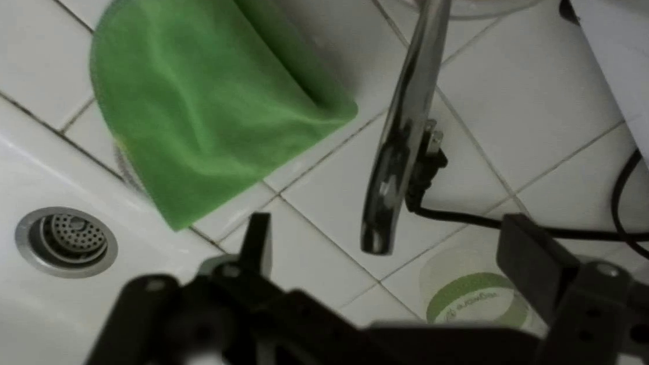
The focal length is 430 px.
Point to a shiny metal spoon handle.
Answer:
[407,106]

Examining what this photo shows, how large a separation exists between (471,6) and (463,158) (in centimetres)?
10.6

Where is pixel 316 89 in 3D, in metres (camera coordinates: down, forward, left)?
(-0.045, 0.203, 0.004)

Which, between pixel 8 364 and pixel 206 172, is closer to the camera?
pixel 206 172

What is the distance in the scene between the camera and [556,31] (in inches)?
9.23

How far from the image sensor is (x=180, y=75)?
0.656 feet

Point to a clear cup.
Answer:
[471,304]

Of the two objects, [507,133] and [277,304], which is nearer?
[277,304]

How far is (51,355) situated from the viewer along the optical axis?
1.733 ft

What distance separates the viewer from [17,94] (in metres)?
0.21

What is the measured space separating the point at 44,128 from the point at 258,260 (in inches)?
6.58

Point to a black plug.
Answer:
[425,170]

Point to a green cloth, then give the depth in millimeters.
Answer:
[212, 98], 199 millimeters

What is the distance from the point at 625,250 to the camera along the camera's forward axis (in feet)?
1.10

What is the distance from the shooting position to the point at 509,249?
0.16 metres

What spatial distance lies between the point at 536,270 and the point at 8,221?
1.746ft

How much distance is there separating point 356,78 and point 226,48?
77mm

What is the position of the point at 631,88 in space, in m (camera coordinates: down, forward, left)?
(-0.047, 0.218, -0.152)

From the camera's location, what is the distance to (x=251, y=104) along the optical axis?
0.648ft

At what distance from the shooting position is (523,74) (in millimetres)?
245

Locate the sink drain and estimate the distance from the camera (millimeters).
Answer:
(70, 242), 497 millimeters

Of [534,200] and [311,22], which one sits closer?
[311,22]
